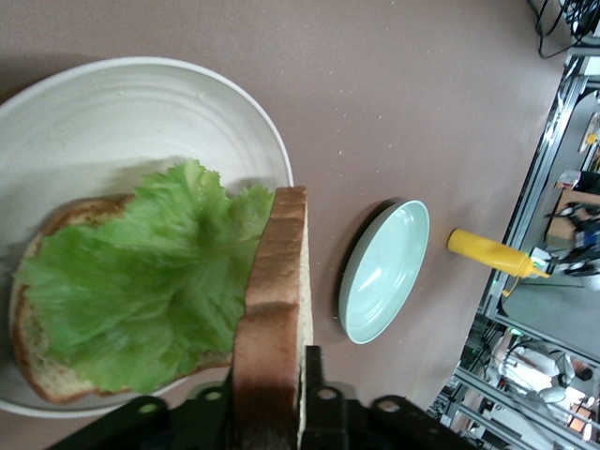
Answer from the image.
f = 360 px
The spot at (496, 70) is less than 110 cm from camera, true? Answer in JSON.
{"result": true}
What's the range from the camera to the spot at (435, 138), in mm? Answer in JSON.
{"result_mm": 508}
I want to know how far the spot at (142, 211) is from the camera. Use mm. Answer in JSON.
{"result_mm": 179}
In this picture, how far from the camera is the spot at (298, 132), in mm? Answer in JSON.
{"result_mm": 293}
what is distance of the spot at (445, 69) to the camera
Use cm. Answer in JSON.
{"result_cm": 46.1}
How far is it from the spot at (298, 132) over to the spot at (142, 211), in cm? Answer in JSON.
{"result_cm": 15.4}
